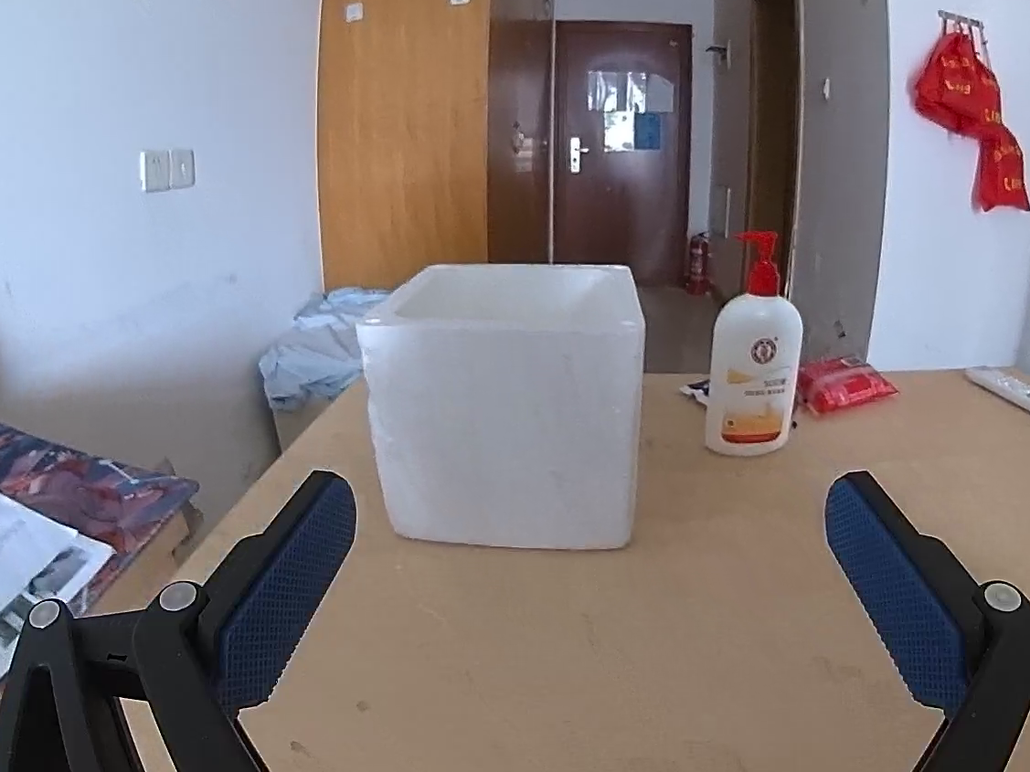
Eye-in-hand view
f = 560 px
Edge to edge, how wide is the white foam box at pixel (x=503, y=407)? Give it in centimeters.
It measures about 16.9 centimeters.
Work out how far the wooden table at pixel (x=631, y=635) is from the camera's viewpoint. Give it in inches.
It's about 11.1 inches away.
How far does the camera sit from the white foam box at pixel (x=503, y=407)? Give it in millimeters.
It's roughly 326 millimeters from the lens.
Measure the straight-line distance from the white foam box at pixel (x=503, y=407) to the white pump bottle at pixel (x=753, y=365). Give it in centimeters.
Estimated: 22.6 centimeters.
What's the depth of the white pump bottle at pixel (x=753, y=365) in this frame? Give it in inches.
Around 17.8 inches.
